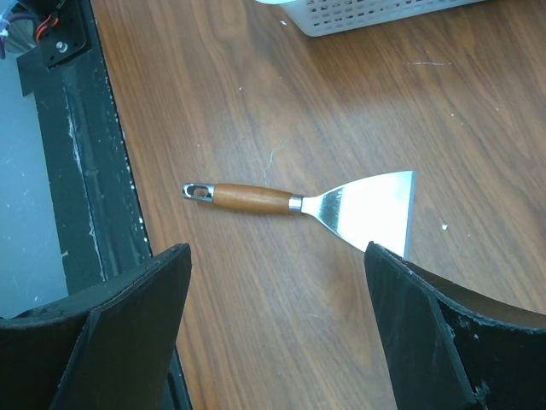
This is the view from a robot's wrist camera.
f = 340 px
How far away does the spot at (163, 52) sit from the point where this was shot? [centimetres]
Estimated at 41.1 centimetres.

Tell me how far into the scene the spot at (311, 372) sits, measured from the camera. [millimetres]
Around 304 millimetres.

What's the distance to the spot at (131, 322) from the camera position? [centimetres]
Roughly 9.0 centimetres.

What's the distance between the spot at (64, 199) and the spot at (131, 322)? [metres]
Just about 0.389 metres.

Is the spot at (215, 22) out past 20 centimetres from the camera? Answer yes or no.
Yes.

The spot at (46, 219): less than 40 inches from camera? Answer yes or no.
Yes.

